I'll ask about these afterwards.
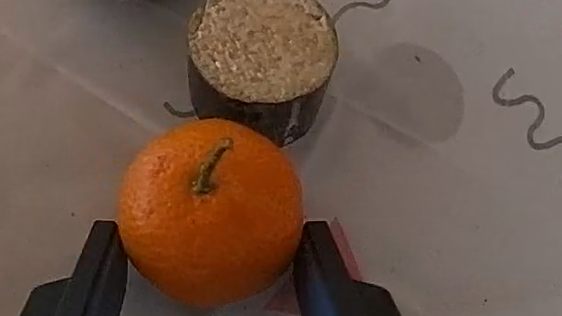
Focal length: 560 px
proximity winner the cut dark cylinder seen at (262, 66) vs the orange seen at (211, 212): The orange.
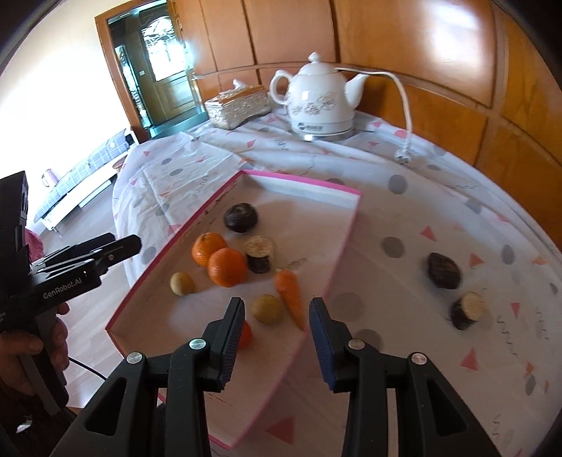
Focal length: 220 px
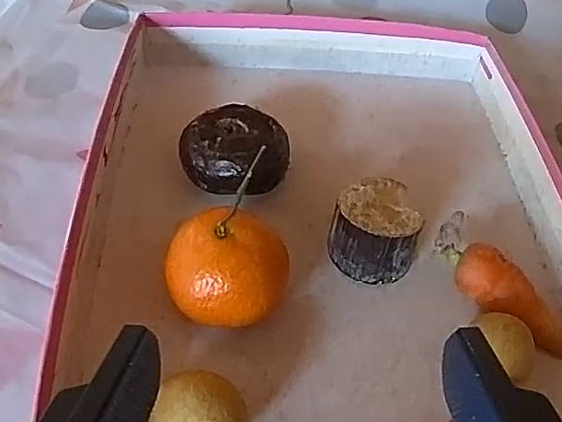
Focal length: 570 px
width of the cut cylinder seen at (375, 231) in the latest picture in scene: 31 millimeters.
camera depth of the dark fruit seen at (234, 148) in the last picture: 217 millimeters.
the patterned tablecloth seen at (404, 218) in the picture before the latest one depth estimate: 252 millimeters.
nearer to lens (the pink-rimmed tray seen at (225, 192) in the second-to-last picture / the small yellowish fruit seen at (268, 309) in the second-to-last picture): The small yellowish fruit.
